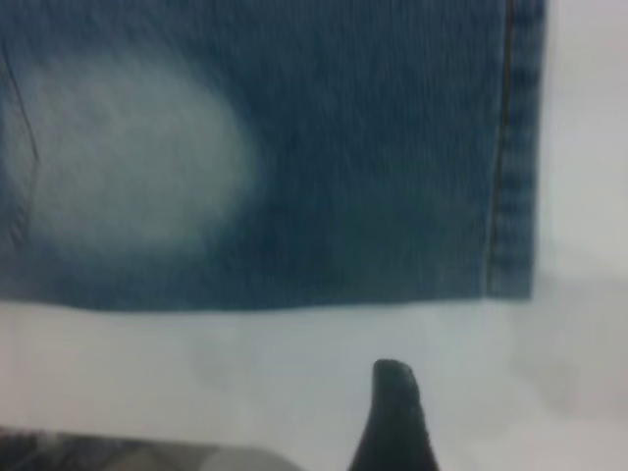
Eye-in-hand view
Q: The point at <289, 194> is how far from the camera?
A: 264mm
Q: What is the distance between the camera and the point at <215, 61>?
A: 265mm
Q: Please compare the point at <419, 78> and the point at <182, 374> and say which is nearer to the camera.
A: the point at <419, 78>
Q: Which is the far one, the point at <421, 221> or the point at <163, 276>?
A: the point at <163, 276>
